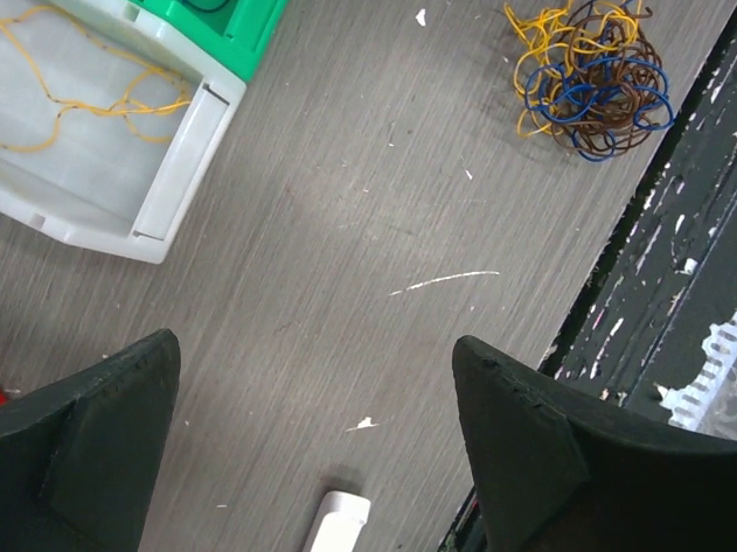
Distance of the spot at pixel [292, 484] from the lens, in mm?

~367 mm

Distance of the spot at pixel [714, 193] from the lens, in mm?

~388 mm

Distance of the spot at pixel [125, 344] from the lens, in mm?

~330 mm

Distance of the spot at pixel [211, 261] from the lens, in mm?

~332 mm

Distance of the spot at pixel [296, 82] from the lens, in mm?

~324 mm

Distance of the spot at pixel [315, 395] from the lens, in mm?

~359 mm

